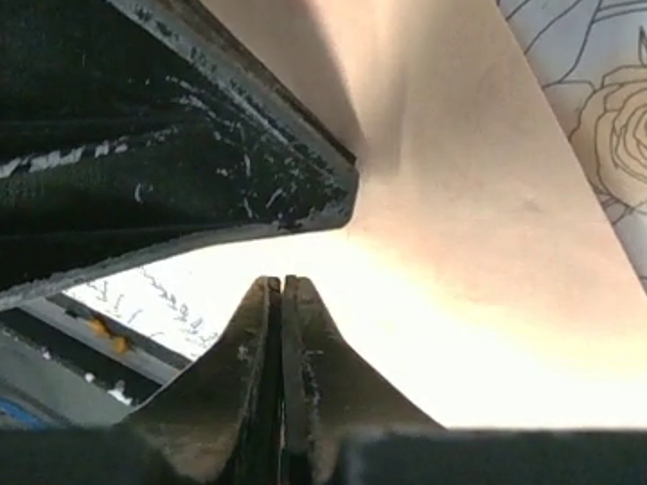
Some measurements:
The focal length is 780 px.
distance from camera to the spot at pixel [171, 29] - 11 cm
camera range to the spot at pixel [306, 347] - 10 cm
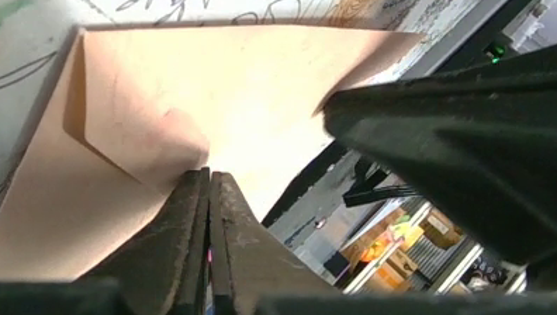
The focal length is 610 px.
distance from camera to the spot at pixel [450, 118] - 18 cm
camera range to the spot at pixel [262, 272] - 9 cm
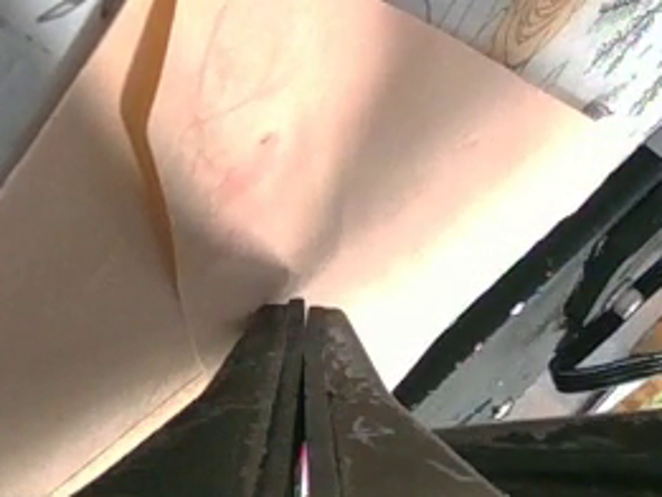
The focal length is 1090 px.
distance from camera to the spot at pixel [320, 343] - 13 cm
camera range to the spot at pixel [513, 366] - 35 cm
